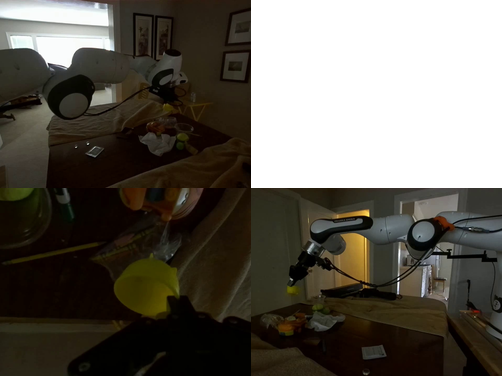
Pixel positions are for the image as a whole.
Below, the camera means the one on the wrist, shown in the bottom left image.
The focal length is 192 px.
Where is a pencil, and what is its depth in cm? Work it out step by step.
Location: (53, 253)
Endpoints: (2, 264), (105, 242)
Size in the image = √((105 − 2)² + (264 − 242)²) = 105 px
True size ≈ 17.3 cm
Depth = focal length × true size / size in the image = 192 × 17.3 / 105 = 31.6 cm
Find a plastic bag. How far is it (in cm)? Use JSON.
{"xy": [142, 244], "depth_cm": 34.8}
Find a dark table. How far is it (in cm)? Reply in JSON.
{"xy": [67, 292], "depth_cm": 41.5}
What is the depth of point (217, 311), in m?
0.673
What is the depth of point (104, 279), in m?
0.414
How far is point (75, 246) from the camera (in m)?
0.332
